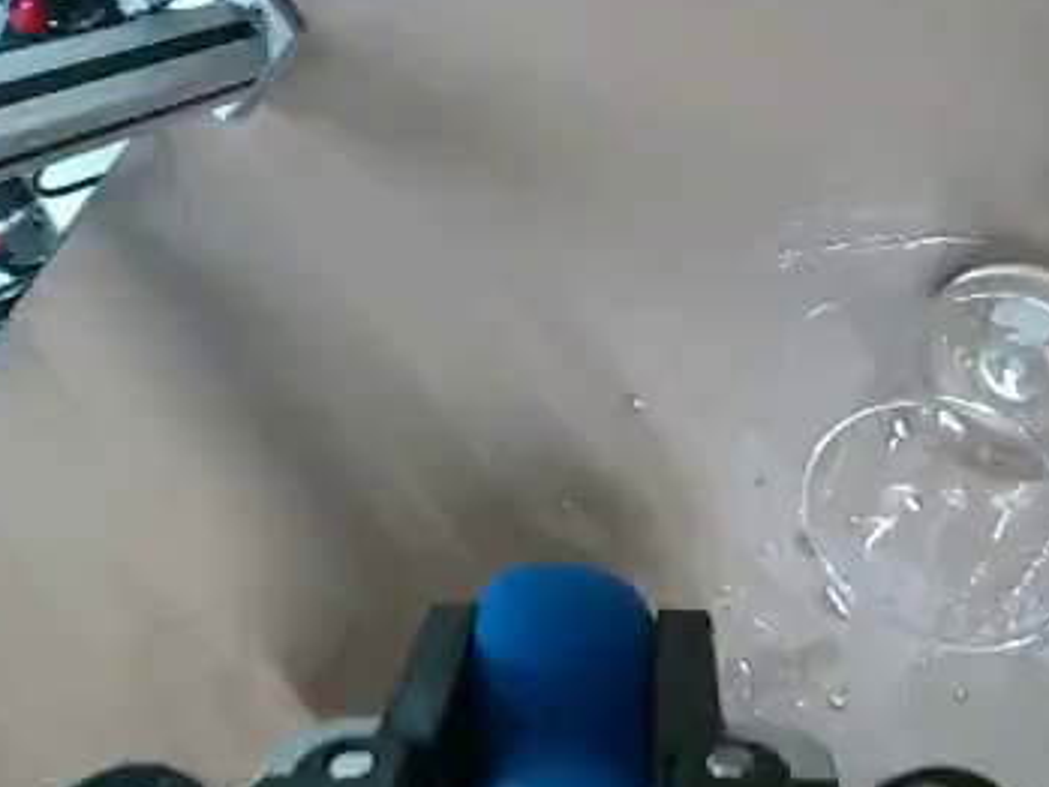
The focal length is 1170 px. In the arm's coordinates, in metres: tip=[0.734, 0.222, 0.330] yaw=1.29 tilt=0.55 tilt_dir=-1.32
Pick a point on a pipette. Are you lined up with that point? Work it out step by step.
Pipette: at (560, 689)
Going straight down, the gripper lands at: (1035, 104)
Error right in the picture ≈ 0.009 m, ignoring height (the point only appears left of the landing spot because of the viewpoint)
Error up in the picture ≈ 0.014 m, ignoring height (the point only appears below the landing spot because of the viewpoint)
Picture right, in the arm's axes = (cos(yaw), sin(yaw)) = (cos(1.29), sin(1.29)) = (0.277, 0.961)
Picture up, in the arm's axes = (-sin(yaw), cos(yaw)) = (-0.961, 0.277)
Move = error right × picture right + error up × picture up = 0.009 × (0.277, 0.961) + 0.014 × (-0.961, 0.277) = (-0.011, 0.013) m
Goal = tip + move = (0.734, 0.222) + (-0.011, 0.013) = (0.723, 0.235) m
Length of the move = √((-0.011)² + 0.013²) = 0.017 m
Lined up (within 0.02 m)? 0.017 < 0.02, so yes
